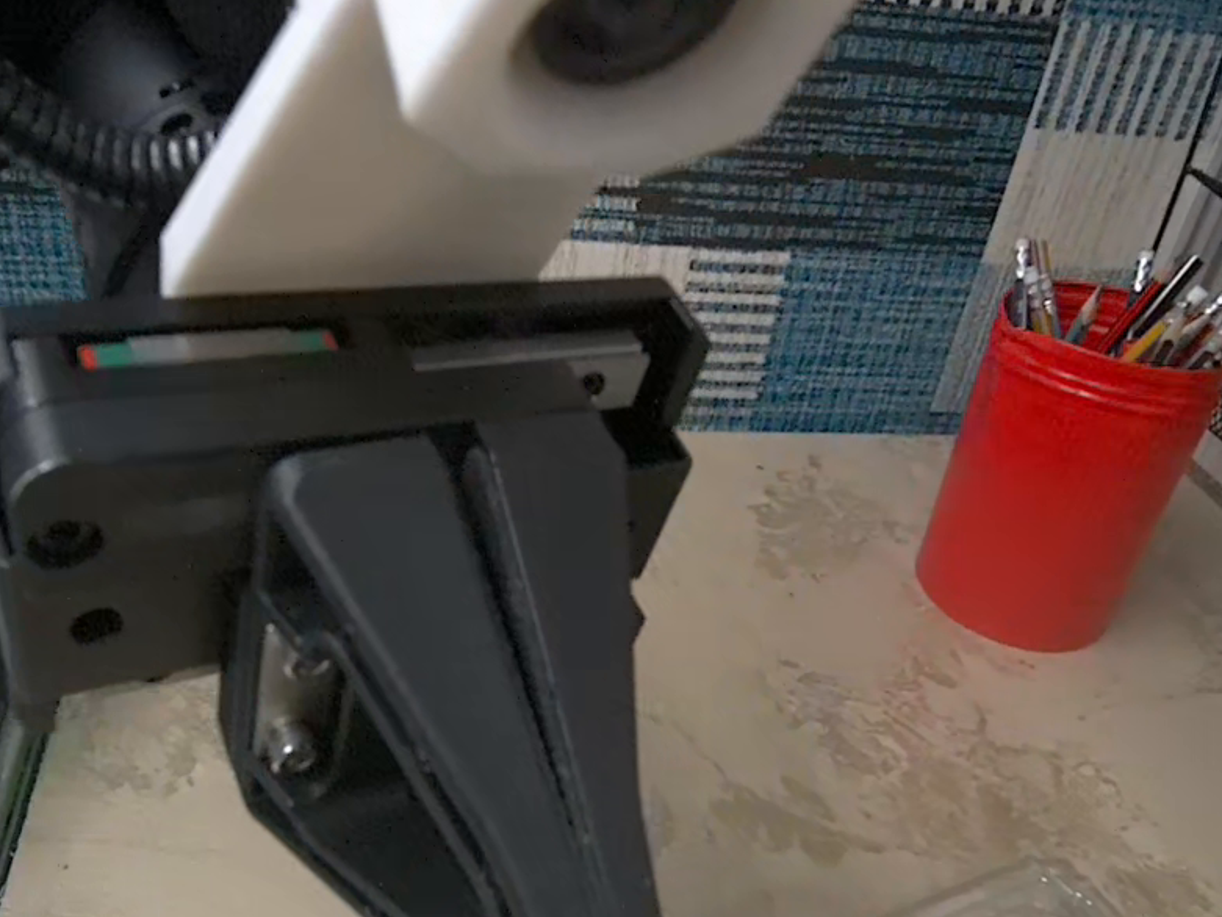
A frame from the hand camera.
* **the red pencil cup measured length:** 150 mm
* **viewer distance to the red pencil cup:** 510 mm
